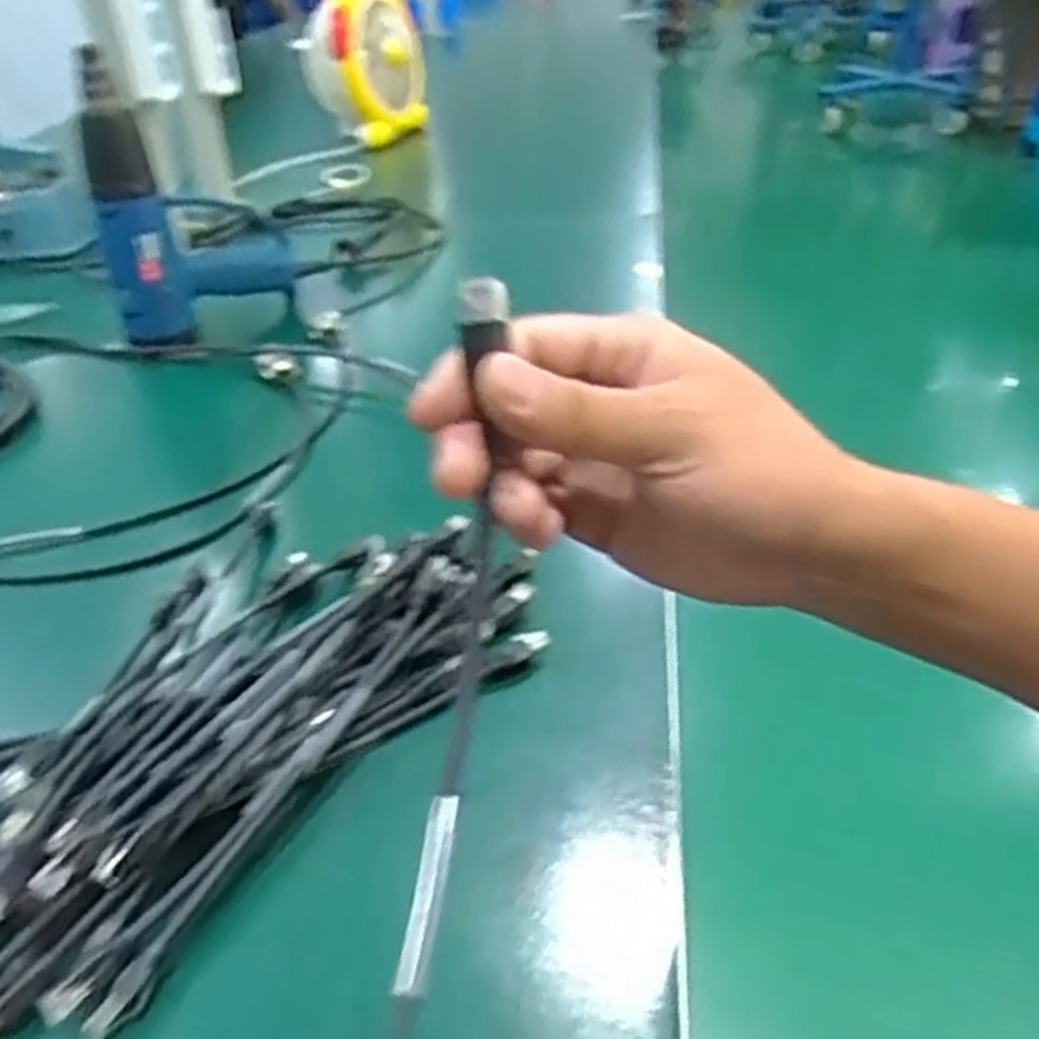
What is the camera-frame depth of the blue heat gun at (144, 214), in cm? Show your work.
Edge pixels: (93, 43), (184, 343)
True size across the line of sight ~ 29.7 cm
Apparent size = sqrt((184 - 93)**2 + (343 - 43)**2) = 313 px
Focal length ~ 1030 px
Distance = focal length * true size / apparent size = 1030 * 29.7 / 313 = 97.7 cm
